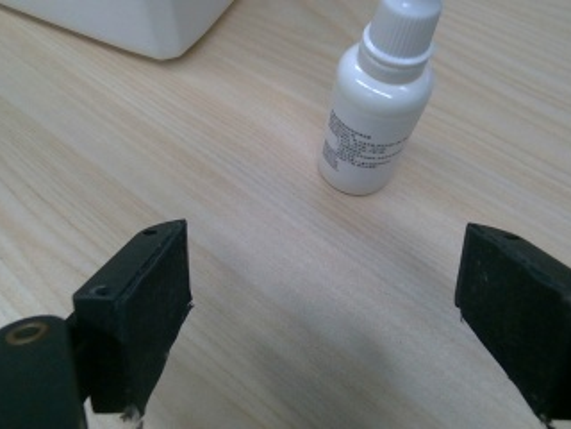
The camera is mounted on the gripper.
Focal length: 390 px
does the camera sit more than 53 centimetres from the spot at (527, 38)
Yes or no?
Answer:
No.
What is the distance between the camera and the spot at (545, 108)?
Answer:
Looks like 19.3 centimetres.
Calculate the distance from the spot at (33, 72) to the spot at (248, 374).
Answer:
They're about 17.1 centimetres apart.
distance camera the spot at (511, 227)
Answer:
15.8 centimetres from the camera.
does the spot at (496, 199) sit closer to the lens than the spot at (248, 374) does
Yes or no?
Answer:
No.
